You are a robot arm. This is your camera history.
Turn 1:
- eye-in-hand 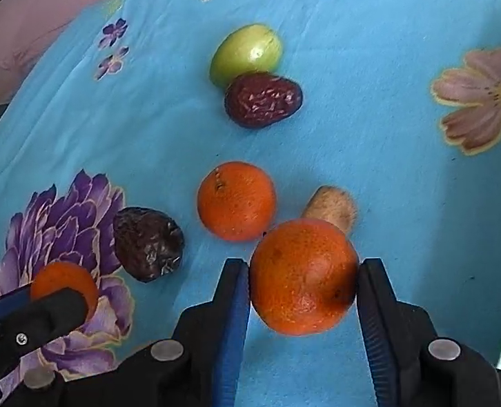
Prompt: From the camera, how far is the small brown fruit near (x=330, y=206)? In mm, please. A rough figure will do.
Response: 172

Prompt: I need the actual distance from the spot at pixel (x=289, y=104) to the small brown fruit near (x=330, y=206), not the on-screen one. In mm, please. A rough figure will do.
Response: 80

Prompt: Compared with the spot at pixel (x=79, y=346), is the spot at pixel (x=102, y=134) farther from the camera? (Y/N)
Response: Y

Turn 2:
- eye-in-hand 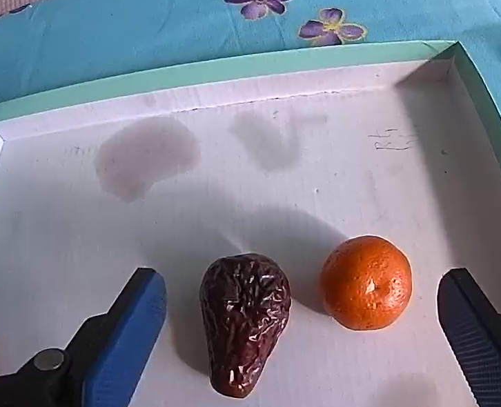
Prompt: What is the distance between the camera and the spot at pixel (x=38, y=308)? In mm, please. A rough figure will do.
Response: 191

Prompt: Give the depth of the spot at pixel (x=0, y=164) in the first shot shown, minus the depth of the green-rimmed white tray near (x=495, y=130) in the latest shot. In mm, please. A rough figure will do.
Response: 220

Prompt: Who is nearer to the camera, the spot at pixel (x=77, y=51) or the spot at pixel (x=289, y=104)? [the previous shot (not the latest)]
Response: spot at pixel (x=289, y=104)

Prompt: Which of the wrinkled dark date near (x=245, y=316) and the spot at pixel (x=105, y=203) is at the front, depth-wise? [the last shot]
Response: wrinkled dark date near (x=245, y=316)

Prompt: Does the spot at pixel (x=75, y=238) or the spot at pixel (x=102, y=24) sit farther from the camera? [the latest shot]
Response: spot at pixel (x=102, y=24)

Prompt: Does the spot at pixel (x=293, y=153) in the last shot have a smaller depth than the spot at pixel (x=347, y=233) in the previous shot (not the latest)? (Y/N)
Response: N

